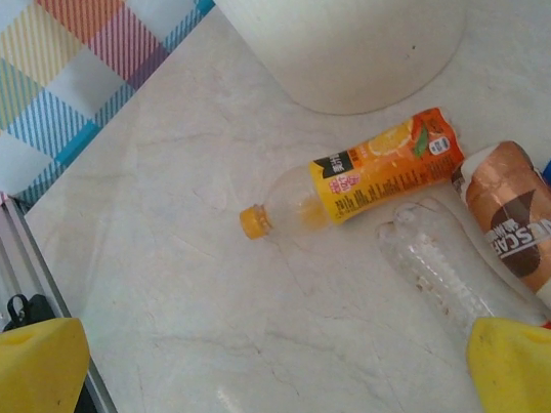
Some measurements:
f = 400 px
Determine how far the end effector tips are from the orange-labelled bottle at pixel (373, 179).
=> 26.1 cm
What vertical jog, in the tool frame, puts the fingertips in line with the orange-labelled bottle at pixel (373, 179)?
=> Down 7.0 cm
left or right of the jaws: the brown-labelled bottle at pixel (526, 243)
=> Right
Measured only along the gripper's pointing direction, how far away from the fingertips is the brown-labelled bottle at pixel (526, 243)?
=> 15.6 cm
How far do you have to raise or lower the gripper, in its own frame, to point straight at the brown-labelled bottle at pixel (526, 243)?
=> Down 7.9 cm
